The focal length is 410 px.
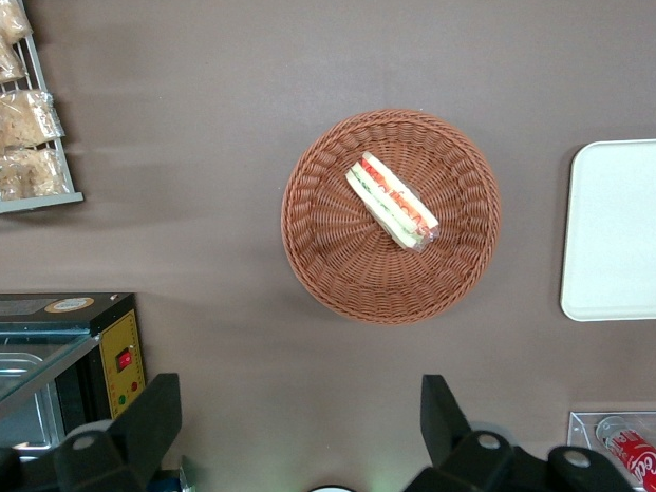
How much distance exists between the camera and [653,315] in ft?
2.006

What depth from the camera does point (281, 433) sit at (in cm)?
69.2

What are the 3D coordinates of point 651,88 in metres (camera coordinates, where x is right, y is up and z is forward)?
(0.437, 0.214, 0.547)

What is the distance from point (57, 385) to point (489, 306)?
61.4cm

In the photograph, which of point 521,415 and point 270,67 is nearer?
point 270,67

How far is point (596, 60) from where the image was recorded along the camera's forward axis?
54.3 cm

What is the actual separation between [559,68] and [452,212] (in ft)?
0.781

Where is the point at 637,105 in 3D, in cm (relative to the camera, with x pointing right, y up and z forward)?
(42.3, 19.3, 55.2)

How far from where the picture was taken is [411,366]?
0.654 m

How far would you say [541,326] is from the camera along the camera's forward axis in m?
0.628

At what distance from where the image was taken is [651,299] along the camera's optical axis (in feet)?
1.993

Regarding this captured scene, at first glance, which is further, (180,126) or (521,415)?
(521,415)

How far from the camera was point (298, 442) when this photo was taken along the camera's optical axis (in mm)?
694

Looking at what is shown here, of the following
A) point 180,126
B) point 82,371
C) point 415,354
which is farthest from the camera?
point 415,354

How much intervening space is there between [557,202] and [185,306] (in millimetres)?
584

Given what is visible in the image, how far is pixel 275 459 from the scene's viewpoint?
0.703 metres

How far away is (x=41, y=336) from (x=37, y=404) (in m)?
0.094

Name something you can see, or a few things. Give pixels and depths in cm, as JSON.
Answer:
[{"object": "tray", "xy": [618, 228], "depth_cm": 58.7}, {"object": "basket", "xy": [322, 245], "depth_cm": 60.3}]
